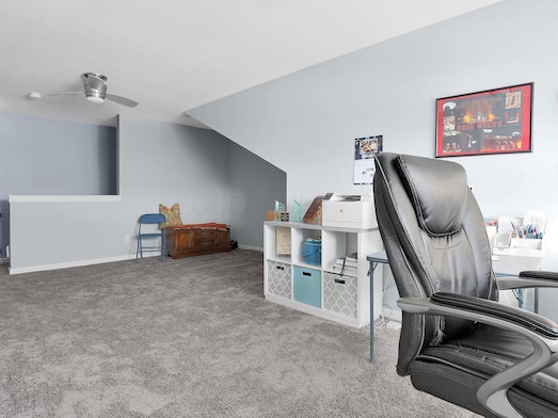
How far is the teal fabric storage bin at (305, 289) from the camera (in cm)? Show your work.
Opposite edges: (307, 267), (307, 304)
Real span: about 33.2 cm
Apparent span = 304 - 267 = 37 px
Focal length: about 340 px
Depth = focal length * real span / apparent span = 340 * 33.2 / 37 = 305.1 cm
